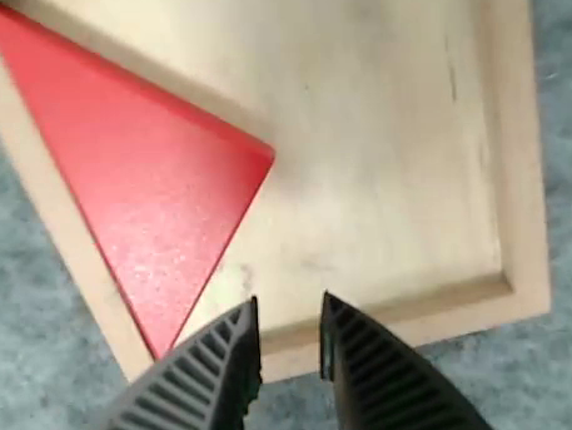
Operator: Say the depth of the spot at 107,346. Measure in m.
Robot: Its depth is about 0.168 meters.
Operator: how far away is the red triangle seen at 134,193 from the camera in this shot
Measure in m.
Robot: That's 0.135 meters.
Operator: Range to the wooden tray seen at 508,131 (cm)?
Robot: About 12.8 centimeters from the camera.
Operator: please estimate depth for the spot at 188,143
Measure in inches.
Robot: 5.1 inches or so.
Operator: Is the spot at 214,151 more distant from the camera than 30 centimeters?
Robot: no
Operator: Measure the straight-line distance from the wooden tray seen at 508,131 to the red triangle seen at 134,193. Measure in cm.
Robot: 8.7 centimeters
